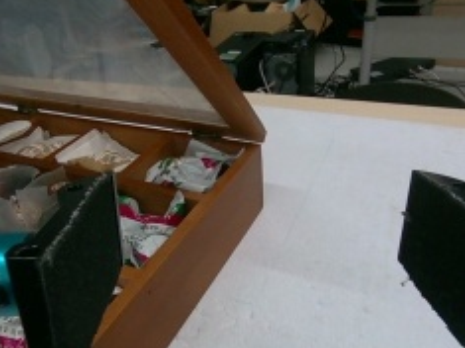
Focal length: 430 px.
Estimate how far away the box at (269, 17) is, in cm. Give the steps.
Real size ≈ 69.4 cm
Opposite edges: (210, 24), (322, 11)
Size in pixels = √((322 - 210)² + (24 - 11)²) = 113 px
Depth = focal length · real size / size in pixels = 430 · 69.4 / 113 = 264.1 cm
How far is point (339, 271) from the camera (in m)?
0.252
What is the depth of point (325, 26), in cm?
250.3
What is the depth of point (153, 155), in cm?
28.1
